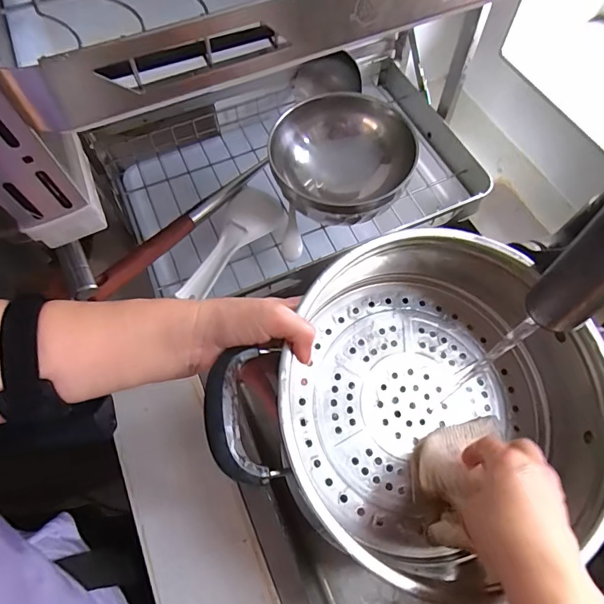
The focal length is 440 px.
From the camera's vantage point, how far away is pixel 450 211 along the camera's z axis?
0.489m

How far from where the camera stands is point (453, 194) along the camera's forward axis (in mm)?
537

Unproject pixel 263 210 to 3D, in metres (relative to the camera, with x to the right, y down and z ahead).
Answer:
(-0.043, -0.105, 0.501)

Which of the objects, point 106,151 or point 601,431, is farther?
point 106,151

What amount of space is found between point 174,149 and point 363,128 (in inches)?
9.87

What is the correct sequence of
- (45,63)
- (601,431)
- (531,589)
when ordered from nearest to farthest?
(45,63)
(531,589)
(601,431)

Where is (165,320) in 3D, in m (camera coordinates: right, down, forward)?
(-0.095, 0.012, 0.304)

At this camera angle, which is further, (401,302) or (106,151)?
(106,151)

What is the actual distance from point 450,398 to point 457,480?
0.085 metres

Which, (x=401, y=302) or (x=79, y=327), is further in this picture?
(x=401, y=302)

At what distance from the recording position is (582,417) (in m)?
0.382

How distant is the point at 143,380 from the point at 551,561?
0.276 m

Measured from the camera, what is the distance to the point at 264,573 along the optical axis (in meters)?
0.389

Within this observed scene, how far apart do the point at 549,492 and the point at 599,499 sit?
0.253 feet

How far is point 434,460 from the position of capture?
0.395 meters

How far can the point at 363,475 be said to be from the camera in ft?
1.303

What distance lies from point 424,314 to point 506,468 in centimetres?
19.2

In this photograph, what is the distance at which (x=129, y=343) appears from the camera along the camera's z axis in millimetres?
297

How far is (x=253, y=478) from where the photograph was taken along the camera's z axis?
29.7cm

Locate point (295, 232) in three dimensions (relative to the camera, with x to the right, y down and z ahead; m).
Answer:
(-0.007, -0.077, 0.488)

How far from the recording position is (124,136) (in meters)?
0.533

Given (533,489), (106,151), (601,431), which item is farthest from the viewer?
(106,151)

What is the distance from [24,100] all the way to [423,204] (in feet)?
1.435
